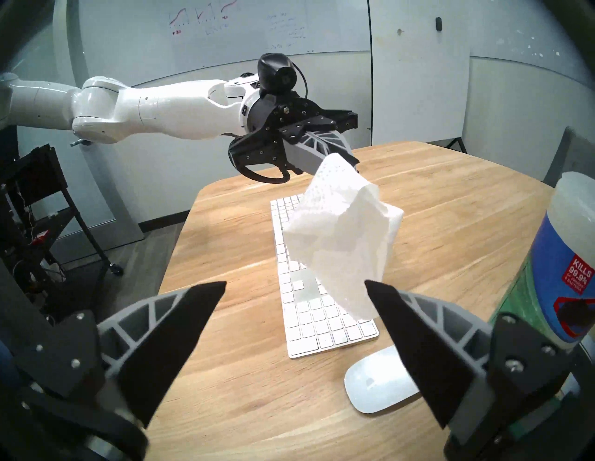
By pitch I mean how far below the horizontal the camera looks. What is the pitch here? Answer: 35 degrees
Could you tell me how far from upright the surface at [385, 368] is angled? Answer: 87 degrees
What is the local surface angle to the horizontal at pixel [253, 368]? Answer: 0 degrees
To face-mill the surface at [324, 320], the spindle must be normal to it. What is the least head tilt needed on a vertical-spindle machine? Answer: 2 degrees
